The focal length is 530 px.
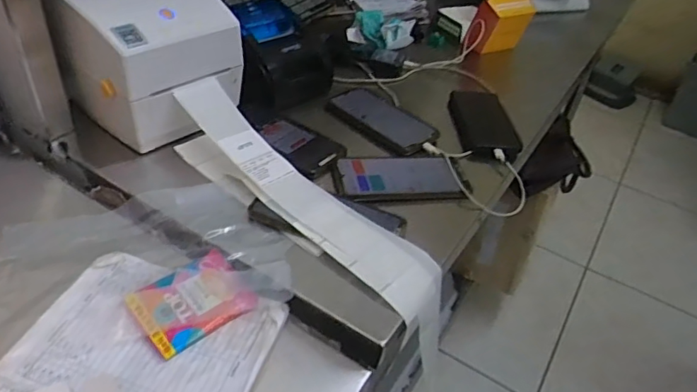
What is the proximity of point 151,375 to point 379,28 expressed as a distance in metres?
0.77

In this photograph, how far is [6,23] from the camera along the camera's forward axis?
574 millimetres

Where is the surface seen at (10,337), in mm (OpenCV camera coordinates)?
(-308, 129, 480)

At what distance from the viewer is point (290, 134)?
0.72m

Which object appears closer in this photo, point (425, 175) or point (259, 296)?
point (259, 296)

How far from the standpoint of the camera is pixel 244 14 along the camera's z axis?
2.720ft

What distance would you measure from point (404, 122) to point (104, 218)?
0.42 metres

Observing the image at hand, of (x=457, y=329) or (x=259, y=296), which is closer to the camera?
(x=259, y=296)

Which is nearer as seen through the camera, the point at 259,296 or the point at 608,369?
the point at 259,296

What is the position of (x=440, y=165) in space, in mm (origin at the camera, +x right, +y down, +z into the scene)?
(122, -41, 698)

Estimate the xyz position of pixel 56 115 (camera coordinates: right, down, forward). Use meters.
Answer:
(-0.365, -0.100, 0.659)

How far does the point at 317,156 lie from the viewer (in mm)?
701

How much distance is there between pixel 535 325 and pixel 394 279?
111.0 cm

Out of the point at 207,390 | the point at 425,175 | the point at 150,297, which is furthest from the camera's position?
the point at 425,175

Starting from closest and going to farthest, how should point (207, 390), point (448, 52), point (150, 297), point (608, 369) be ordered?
point (207, 390)
point (150, 297)
point (448, 52)
point (608, 369)

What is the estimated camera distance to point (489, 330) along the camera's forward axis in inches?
53.61

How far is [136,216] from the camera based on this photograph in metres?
0.62

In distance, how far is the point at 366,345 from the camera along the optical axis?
19.89 inches

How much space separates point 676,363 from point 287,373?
114.0 centimetres

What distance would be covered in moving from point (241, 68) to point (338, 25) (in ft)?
1.32

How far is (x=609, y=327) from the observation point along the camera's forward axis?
1332 mm

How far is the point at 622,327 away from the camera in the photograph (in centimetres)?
135.5

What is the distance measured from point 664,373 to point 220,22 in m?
1.35
